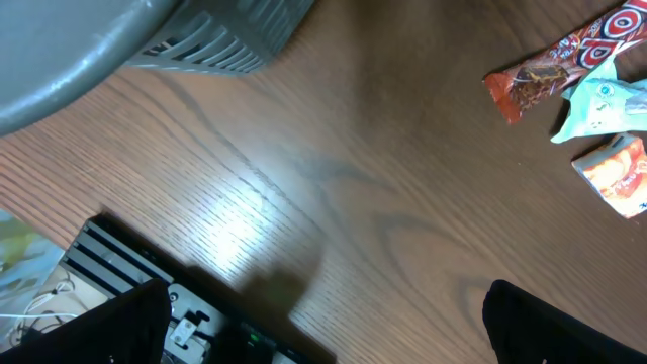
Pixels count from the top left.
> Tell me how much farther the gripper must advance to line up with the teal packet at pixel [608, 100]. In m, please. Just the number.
0.213
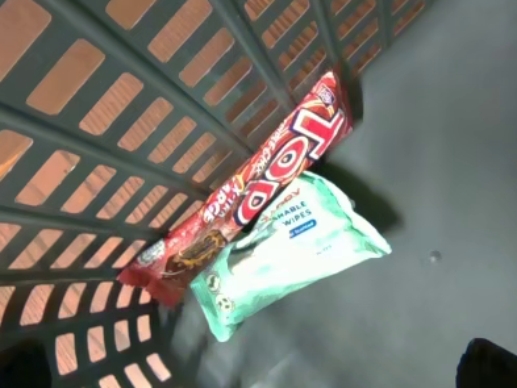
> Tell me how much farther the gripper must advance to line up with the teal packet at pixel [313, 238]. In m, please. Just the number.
0.146
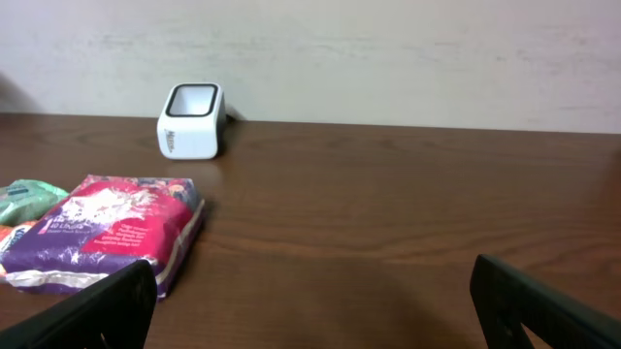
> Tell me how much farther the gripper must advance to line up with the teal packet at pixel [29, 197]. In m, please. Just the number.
0.223
